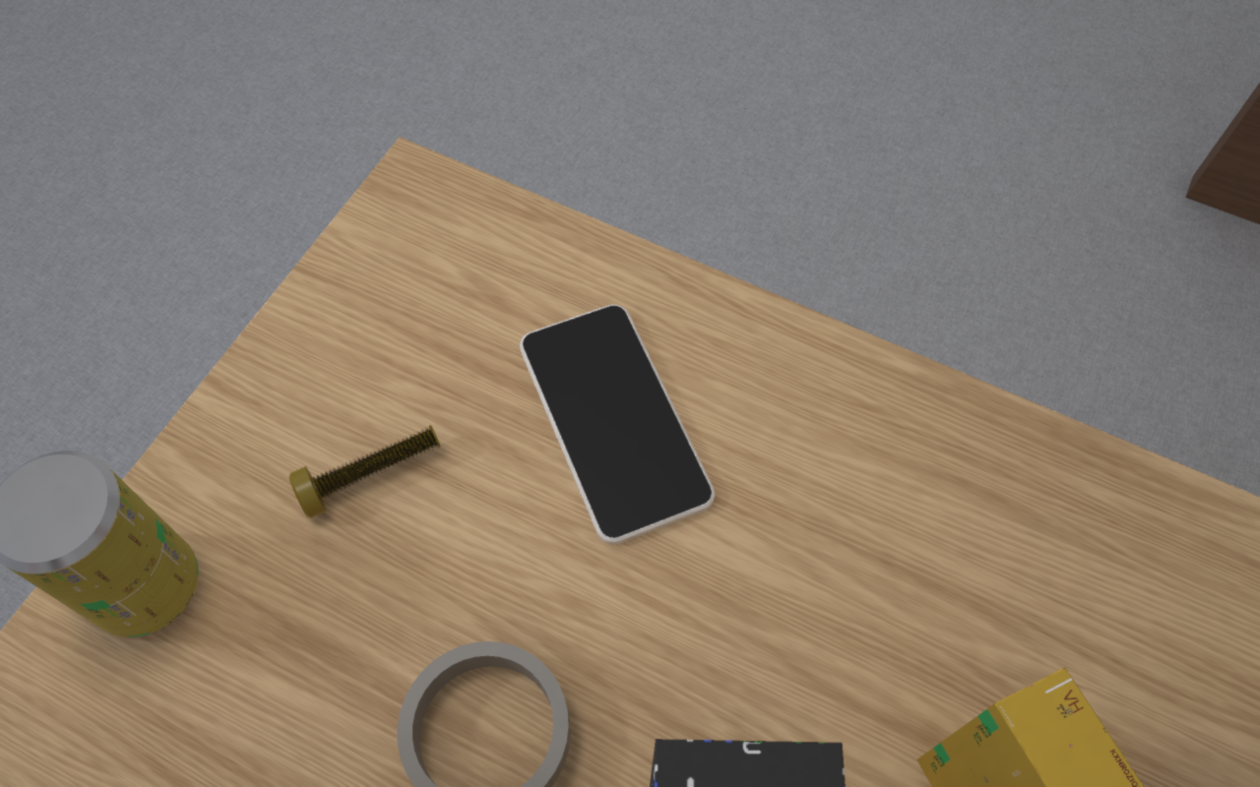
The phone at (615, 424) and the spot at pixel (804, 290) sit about 122.8 cm from each other.
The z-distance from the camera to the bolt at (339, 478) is 64.8 cm.
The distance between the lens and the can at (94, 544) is 52.6 cm.
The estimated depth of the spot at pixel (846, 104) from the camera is 205.6 cm.
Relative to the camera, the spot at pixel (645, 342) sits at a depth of 72.0 cm.
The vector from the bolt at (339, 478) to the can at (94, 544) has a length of 15.2 cm.
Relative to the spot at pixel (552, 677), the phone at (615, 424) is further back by 9.2 cm.
